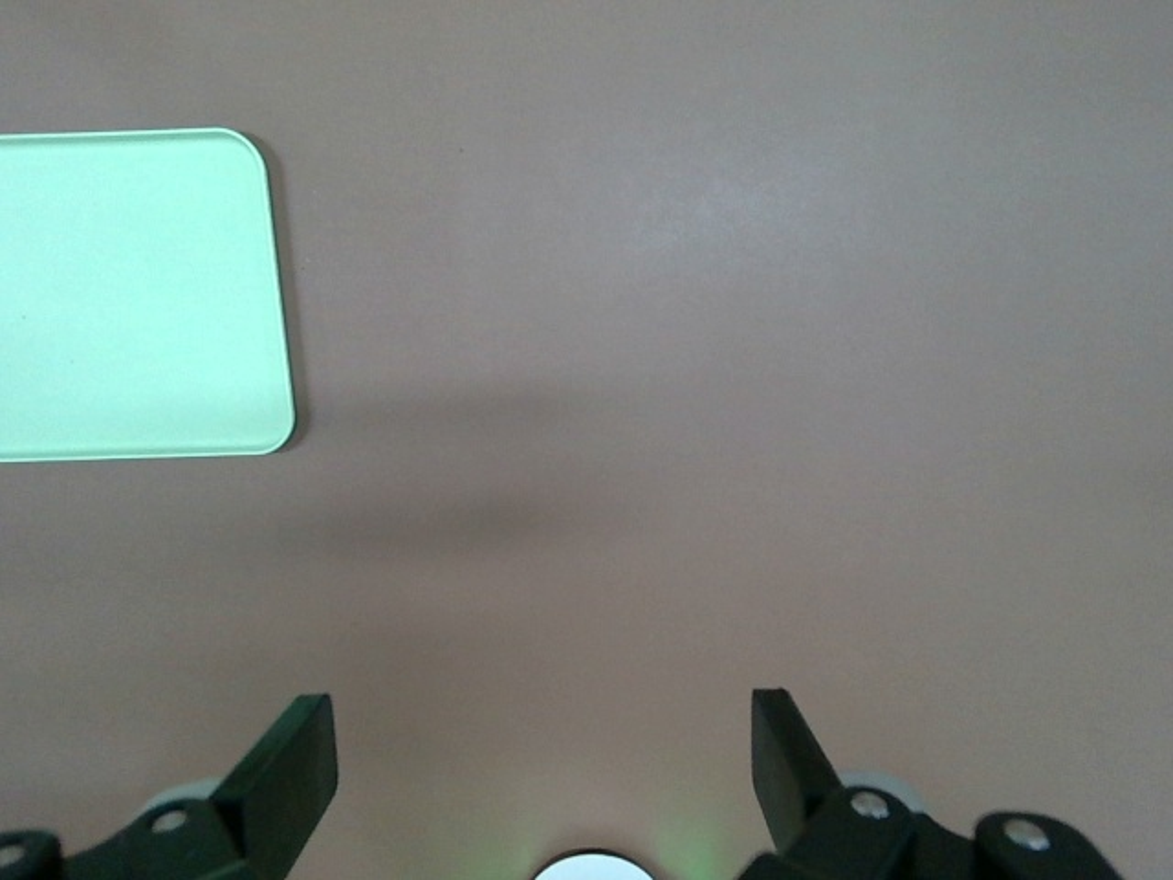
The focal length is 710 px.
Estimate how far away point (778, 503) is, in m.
0.620
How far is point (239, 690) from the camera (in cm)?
66.9
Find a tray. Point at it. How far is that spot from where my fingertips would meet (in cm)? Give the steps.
Where the fingertips would meet: at (544, 701), depth ≈ 16.4 cm
Tray: at (143, 321), depth ≈ 59.5 cm
Forward = object depth - fingertip depth = 59.5 - 16.4 = 43.1 cm
Right of the fingertips ≈ -36.7 cm
Down from the fingertips ≈ -16.2 cm
Total distance = √(forward² + right² + down²) = √(43.1² + (-36.7)² + (-16.2)²) = 58.9 cm
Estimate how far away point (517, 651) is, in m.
0.655
